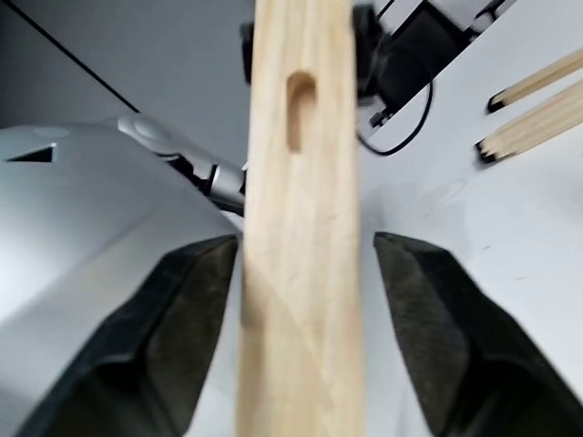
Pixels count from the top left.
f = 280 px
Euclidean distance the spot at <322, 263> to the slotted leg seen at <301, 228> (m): 0.014
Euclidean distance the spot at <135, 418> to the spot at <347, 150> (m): 0.092
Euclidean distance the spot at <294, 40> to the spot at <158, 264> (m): 0.100
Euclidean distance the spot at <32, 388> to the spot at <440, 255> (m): 0.176
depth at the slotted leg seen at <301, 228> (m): 0.092
